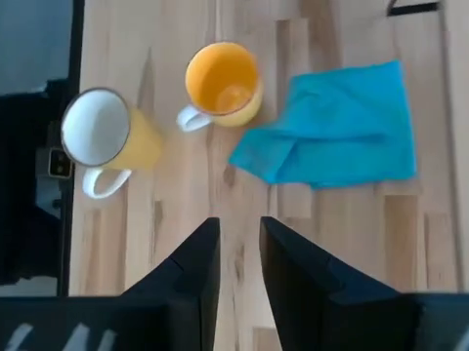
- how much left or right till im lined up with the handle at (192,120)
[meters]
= left by 0.036
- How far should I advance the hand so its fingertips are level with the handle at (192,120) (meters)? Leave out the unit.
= 0.298
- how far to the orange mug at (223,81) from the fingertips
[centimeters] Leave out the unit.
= 34.2
